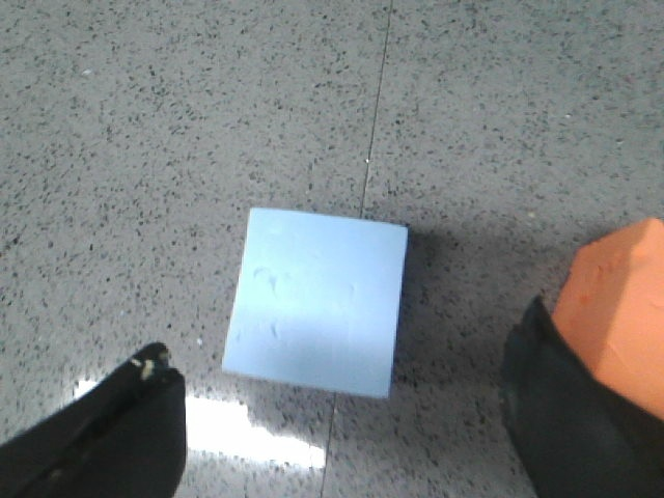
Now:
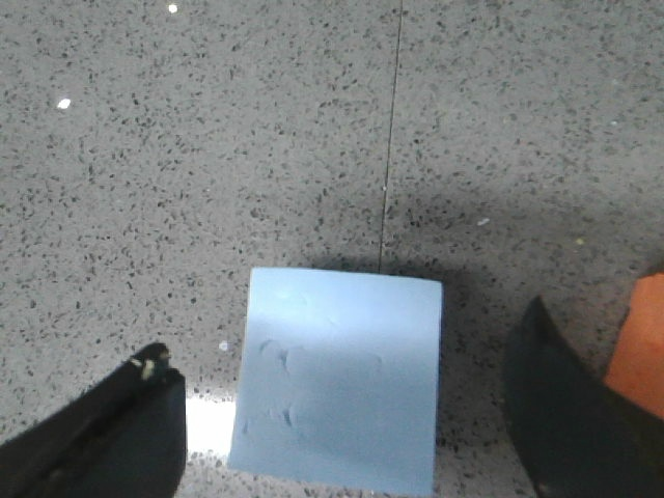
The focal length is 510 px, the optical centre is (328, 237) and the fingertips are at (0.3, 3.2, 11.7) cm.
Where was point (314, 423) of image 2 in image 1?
[296, 335]
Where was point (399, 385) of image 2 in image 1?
[368, 308]
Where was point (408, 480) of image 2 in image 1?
[369, 382]
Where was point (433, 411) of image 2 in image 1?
[393, 329]
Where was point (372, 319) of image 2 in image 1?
[349, 255]
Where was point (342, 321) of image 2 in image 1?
[324, 255]
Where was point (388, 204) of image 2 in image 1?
[370, 175]
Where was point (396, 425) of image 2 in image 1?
[363, 339]
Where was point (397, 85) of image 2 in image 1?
[384, 73]
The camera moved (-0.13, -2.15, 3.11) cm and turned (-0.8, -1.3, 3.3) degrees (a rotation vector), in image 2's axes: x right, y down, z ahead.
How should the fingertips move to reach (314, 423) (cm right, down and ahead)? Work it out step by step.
Match in image 1: (296, 335)
Lens distortion: small
With the camera's turn undone = (296, 335) rotated by (0.8, 1.3, -3.3) degrees = (313, 329)
Shift in y = 329 - 423 = -94 px
Pixels from centre = 329 - 237 = 92 px
Depth = (focal length · move down - pixels from centre · move ahead) / shift = (510 · (-2.15) - 92 · 3.11) / (-94) = (-1096.5 - 286.12) / (-94) = -1382.62 / (-94) = 14.7 cm
Right of the camera = (x - centre x) · depth / focal length = (314 - 328) · 14.7 / 510 = -0.4 cm
Down from the camera = (y - centre y) · depth / focal length = (423 - 237) · 14.7 / 510 = 5.4 cm
Offset = (right, down, depth) - fingertips = (-0.4, 5.4, 14.7) - (0.3, 3.2, 11.7) = (-0.7, 2.2, 3.0) cm
Between the fingers? no
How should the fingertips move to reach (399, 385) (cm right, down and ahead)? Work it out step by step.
Match in image 1: (368, 308)
Lens distortion: small
With the camera's turn undone = (368, 308) rotated by (0.8, 1.3, -3.3) degrees = (383, 298)
Shift in y = 298 - 385 = -87 px
Pixels from centre = 298 - 237 = 61 px
Depth = (focal length · move down - pixels from centre · move ahead) / shift = (510 · (-2.15) - 61 · 3.11) / (-87) = (-1096.5 - 189.71) / (-87) = -1286.21 / (-87) = 14.8 cm
Right of the camera = (x - centre x) · depth / focal length = (399 - 328) · 14.8 / 510 = 2.1 cm
Down from the camera = (y - centre y) · depth / focal length = (385 - 237) · 14.8 / 510 = 4.3 cm
Offset = (right, down, depth) - fingertips = (2.1, 4.3, 14.8) - (0.3, 3.2, 11.7) = (1.8, 1.1, 3.1) cm
Between the fingers? no
